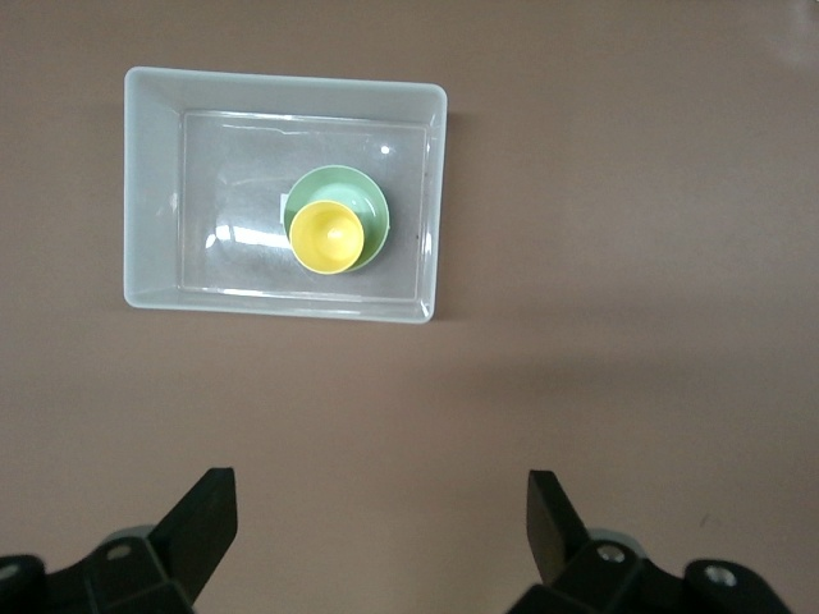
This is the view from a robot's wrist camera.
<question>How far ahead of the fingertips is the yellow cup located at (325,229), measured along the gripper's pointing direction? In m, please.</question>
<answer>0.356</answer>
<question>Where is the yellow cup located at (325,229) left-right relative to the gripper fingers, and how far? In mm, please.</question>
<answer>left by 80</answer>
